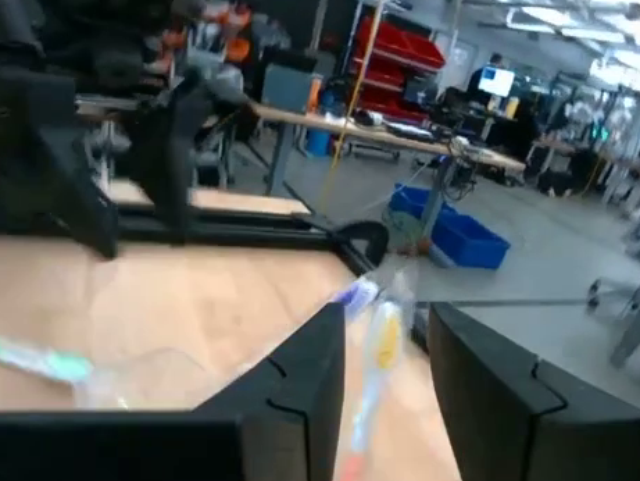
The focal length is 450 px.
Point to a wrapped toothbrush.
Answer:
(369, 374)

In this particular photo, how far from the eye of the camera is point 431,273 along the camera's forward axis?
9.053ft

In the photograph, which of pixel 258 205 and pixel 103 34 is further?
pixel 258 205

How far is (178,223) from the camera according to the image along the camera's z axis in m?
0.239

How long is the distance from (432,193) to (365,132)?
0.920m

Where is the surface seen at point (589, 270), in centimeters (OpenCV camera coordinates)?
(227.1, 25.1, 364.6)

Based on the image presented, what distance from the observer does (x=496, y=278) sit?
2.952 m

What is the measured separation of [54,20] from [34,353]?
0.755 ft

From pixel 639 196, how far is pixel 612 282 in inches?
75.13

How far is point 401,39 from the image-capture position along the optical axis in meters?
4.095

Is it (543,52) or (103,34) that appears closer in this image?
(103,34)

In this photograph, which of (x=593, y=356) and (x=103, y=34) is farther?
(x=593, y=356)

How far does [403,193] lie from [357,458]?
3181mm

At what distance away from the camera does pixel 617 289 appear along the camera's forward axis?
3.284 meters

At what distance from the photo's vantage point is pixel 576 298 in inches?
119.30

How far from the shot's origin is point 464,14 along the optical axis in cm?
472.2

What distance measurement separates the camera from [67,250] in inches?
17.85

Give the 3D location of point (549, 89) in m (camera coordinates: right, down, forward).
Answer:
(2.533, -1.665, 4.811)
